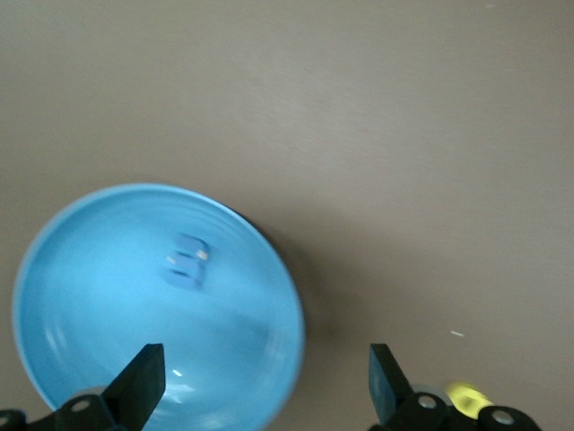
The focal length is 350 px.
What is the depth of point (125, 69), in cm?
23.6
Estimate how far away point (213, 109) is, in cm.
23.7
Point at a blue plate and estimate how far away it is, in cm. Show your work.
Pixel: (140, 264)
Endpoints: (13, 305), (300, 308)
Apparent span = √((300 − 13)² + (308 − 305)²) = 287 px
Real span ≈ 19.4 cm
Depth = focal length × real span / apparent span = 350 × 19.4 / 287 = 23.7 cm
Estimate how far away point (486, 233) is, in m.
0.240
